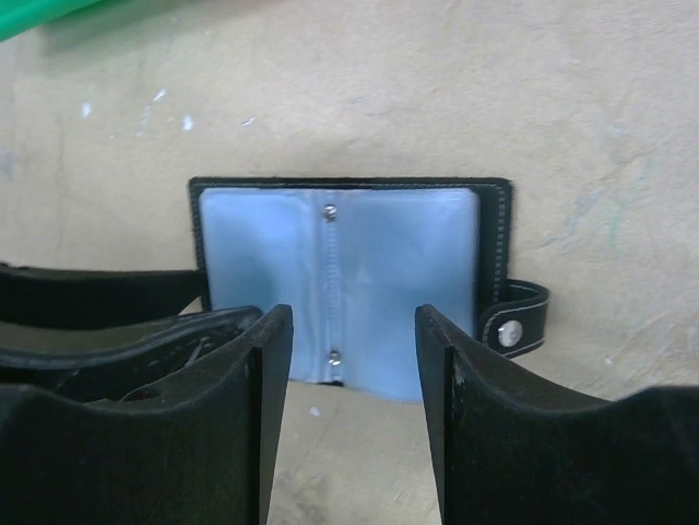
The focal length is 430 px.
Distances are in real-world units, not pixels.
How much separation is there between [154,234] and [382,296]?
0.140 metres

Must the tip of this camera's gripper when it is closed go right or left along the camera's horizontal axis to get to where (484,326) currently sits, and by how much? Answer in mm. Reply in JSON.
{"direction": "right", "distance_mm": 49}

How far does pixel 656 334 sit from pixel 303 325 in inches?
5.91

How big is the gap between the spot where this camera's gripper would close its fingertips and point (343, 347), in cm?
6.3

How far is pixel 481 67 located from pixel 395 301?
10.0 centimetres

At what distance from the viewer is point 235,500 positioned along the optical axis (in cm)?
8.1

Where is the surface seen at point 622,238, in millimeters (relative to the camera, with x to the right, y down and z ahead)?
(100, -11, 161)

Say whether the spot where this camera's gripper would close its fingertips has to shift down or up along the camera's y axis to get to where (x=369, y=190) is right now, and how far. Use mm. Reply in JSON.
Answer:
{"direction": "up", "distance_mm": 49}

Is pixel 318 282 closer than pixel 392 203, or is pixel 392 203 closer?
pixel 392 203

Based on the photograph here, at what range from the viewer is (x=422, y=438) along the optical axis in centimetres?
21.3

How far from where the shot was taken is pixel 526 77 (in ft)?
0.523

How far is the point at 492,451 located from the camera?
0.219 feet

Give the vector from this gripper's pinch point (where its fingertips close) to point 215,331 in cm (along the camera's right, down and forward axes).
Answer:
(-5.6, 1.0, 2.5)

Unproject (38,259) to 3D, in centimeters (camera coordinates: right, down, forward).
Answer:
(-21.4, -0.6, 28.6)

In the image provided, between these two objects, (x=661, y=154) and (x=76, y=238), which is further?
(x=76, y=238)

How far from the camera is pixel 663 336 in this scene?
163 millimetres

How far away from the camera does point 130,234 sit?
250 millimetres

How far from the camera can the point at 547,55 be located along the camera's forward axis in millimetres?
155

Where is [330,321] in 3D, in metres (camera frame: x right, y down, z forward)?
(-0.013, 0.025, 0.207)

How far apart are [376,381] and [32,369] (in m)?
0.135

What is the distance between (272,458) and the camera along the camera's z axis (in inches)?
4.50

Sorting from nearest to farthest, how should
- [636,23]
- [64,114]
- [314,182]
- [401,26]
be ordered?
1. [636,23]
2. [401,26]
3. [314,182]
4. [64,114]

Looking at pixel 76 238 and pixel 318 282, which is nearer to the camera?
pixel 318 282

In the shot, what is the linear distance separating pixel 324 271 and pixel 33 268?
120 millimetres

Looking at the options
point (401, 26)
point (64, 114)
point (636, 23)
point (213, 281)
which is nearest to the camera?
point (636, 23)

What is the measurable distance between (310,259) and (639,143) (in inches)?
5.48

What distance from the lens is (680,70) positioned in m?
0.143
